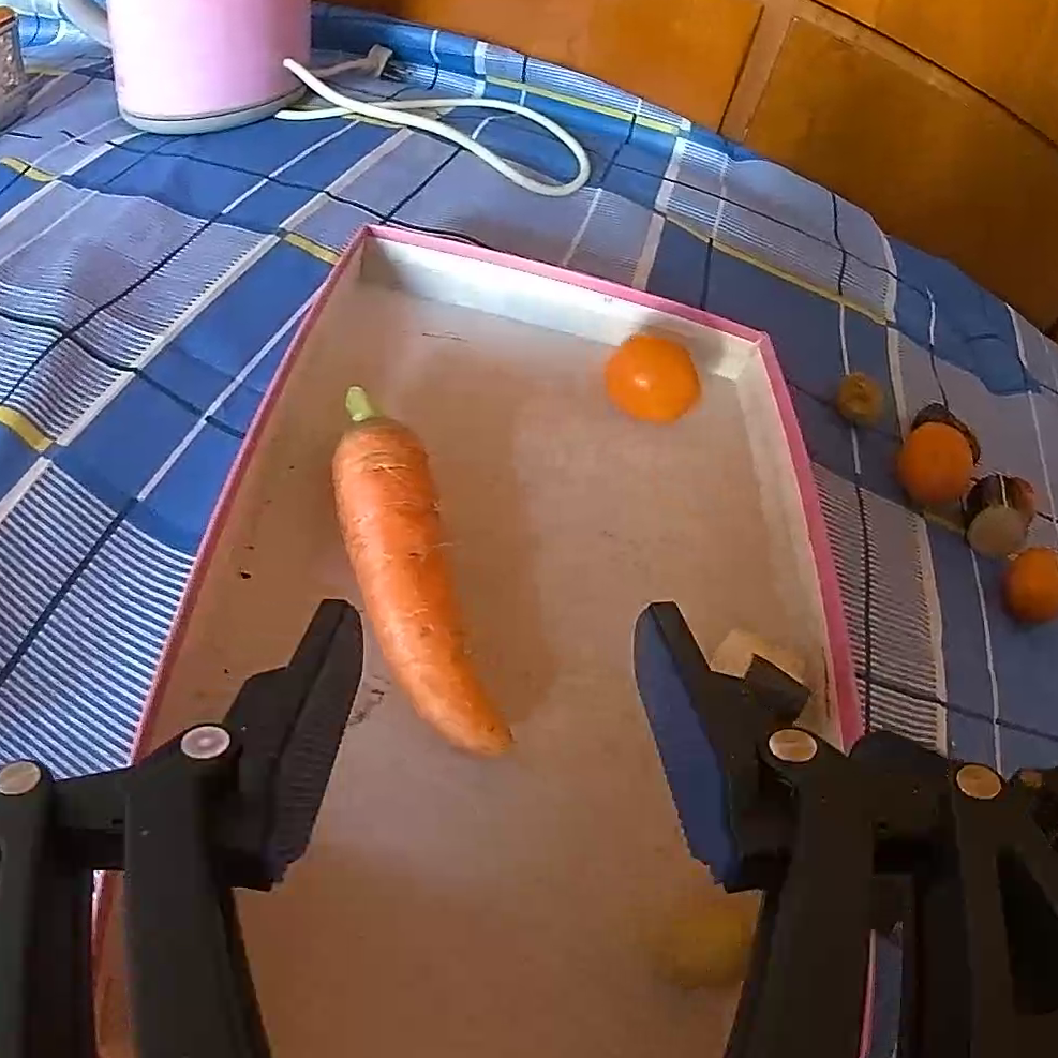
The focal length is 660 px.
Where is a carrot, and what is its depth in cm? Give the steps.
Pixel: (411, 564)
Edge pixels: (360, 589), (448, 563)
Size in pixels = √((448 - 360)² + (589 - 563)²) = 92 px
Real size ≈ 2.4 cm
Depth = focal length · real size / size in pixels = 660 · 2.4 / 92 = 17.2 cm
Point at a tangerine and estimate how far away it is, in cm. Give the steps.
Pixel: (652, 378)
Edge pixels: (609, 356), (696, 400)
Size in pixels = √((696 - 609)² + (400 - 356)²) = 97 px
Real size ≈ 3.8 cm
Depth = focal length · real size / size in pixels = 660 · 3.8 / 97 = 25.9 cm
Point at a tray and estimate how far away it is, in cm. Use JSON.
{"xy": [244, 467], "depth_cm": 17.5}
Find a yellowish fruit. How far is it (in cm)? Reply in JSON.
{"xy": [700, 944], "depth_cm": 13.4}
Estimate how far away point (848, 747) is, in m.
0.155
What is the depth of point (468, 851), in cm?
14.5
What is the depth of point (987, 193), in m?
0.411
